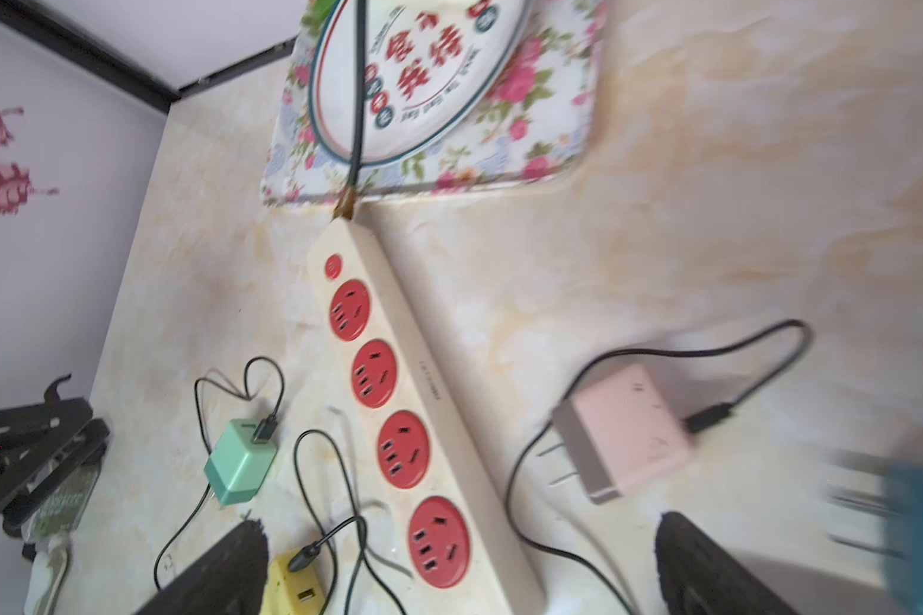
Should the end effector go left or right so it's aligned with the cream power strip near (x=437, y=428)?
left
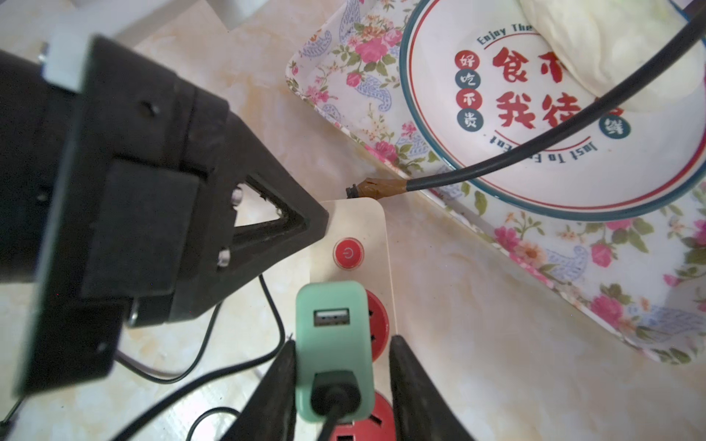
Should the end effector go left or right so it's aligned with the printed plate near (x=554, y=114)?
right
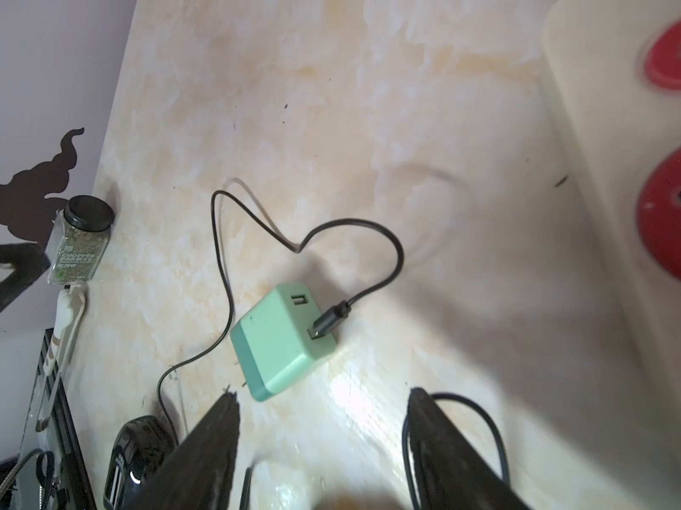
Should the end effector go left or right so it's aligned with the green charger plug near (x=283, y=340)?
left
